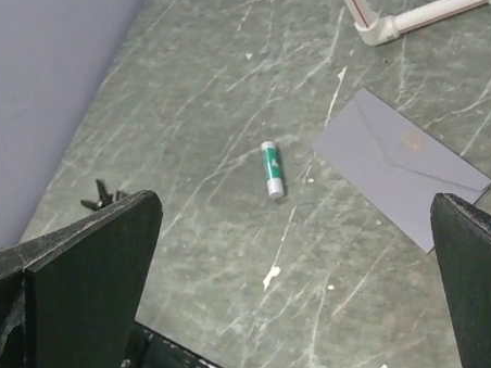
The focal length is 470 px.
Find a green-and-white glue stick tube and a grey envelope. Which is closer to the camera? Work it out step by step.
Green-and-white glue stick tube: at (268, 148), depth ≈ 66.3 cm
Grey envelope: at (390, 159), depth ≈ 59.4 cm
Comparison: 59.4 < 66.3
Closer: grey envelope
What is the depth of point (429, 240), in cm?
53.5
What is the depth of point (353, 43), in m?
0.70
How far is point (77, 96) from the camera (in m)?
0.90
